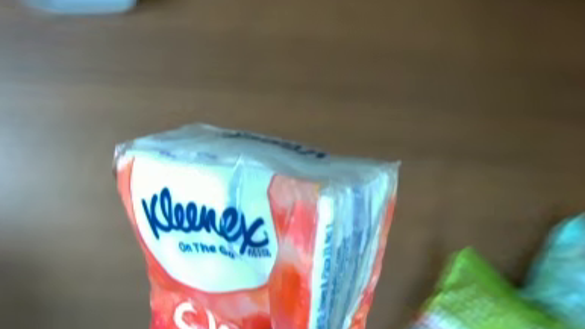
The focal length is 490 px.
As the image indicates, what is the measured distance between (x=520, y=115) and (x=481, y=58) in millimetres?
64

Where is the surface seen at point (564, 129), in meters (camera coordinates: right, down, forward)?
(0.251, -0.032, 0.448)

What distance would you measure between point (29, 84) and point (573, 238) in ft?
1.592

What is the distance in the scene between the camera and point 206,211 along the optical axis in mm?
89

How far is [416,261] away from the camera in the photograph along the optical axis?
0.421 meters

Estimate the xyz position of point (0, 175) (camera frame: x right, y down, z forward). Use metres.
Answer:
(-0.245, 0.009, 0.416)

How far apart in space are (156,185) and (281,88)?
35.7 centimetres

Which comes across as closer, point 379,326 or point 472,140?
point 379,326

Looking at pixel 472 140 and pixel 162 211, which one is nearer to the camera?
pixel 162 211

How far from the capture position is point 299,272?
0.261ft

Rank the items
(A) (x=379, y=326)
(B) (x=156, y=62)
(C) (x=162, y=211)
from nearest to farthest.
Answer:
(C) (x=162, y=211)
(A) (x=379, y=326)
(B) (x=156, y=62)

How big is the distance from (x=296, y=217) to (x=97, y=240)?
0.374m

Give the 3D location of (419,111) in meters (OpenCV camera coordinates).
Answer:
(0.115, -0.048, 0.444)

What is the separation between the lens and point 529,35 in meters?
0.462

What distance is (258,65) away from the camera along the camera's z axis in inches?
17.44

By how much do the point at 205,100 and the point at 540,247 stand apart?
0.323m

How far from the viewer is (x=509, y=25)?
0.462m

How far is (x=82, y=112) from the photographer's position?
0.428 metres

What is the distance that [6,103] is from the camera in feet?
1.398

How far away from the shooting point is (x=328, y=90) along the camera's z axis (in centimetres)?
44.3

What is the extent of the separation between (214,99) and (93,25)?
12.7cm

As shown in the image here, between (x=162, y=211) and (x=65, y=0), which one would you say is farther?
(x=65, y=0)

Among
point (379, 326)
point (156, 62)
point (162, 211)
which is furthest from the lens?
point (156, 62)
